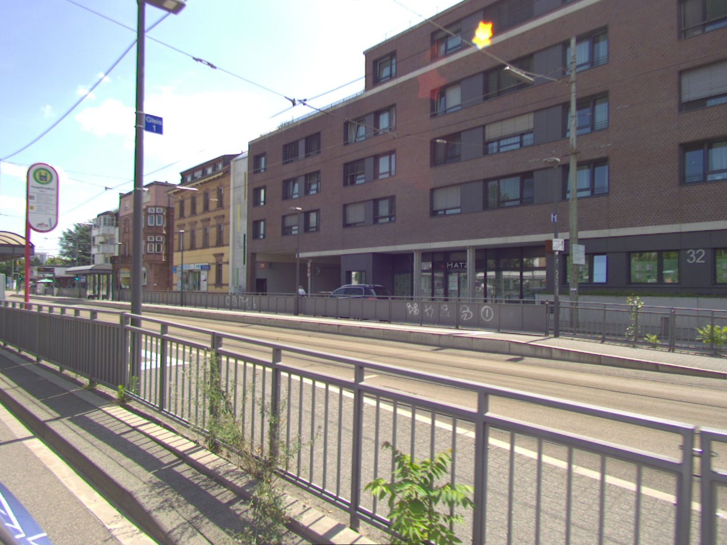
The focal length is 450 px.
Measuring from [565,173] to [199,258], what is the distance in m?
38.3

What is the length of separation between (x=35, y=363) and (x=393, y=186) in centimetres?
2382

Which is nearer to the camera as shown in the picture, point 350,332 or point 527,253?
point 350,332

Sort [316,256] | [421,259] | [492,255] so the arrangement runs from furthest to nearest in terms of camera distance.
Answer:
[316,256] > [421,259] > [492,255]

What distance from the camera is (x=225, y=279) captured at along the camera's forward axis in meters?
44.5

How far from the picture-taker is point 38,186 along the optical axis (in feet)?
30.1

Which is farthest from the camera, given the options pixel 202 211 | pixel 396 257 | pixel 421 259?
pixel 202 211

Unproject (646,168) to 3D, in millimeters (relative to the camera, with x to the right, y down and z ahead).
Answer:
(11840, -4227, 19051)

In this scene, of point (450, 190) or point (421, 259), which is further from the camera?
point (421, 259)

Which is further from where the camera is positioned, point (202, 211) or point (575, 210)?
point (202, 211)

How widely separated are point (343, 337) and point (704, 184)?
15.3m

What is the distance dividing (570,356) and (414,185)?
19.5m

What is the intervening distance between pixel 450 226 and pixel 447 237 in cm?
65

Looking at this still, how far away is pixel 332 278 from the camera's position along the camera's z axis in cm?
4042

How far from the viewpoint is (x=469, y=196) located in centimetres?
2510

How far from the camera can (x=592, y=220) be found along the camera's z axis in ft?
67.3

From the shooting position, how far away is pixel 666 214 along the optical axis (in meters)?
18.6

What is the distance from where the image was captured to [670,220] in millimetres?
18430

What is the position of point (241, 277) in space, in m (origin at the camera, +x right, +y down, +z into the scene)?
(-11.46, 0.48, 42.55)

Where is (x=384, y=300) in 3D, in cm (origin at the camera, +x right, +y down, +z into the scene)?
(84, 113, 1863)

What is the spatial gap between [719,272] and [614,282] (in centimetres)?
363

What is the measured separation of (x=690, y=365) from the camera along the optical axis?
8.20 m

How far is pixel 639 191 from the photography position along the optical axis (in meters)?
19.3
